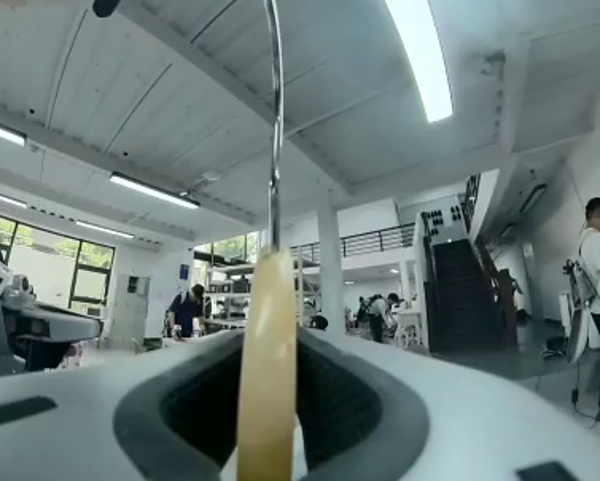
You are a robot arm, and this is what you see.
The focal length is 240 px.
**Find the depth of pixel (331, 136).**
About 2.298 meters.

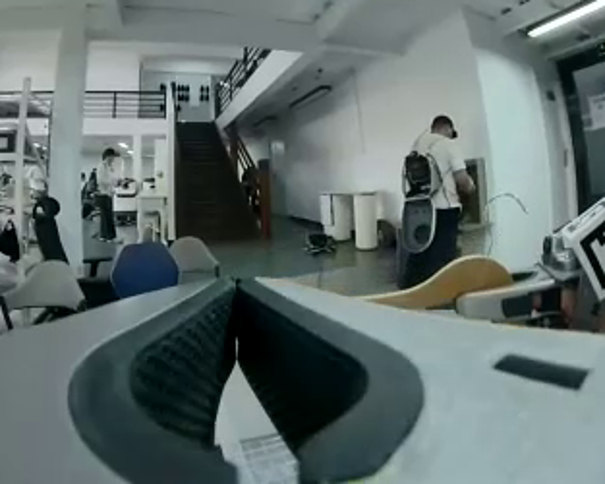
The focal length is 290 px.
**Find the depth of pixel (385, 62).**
About 3.327 meters.

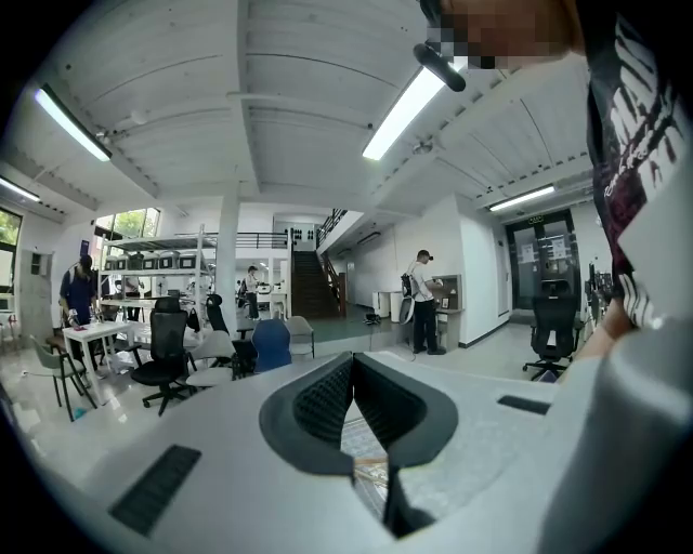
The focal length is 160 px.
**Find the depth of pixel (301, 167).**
About 2.010 meters.

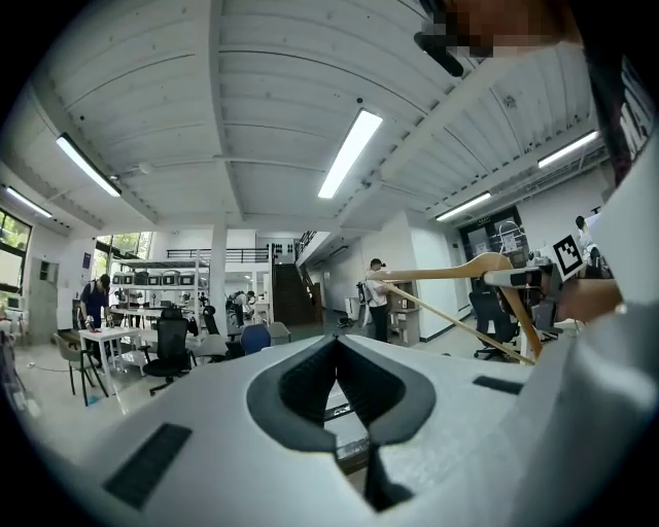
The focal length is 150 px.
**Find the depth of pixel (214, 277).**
About 2.358 meters.

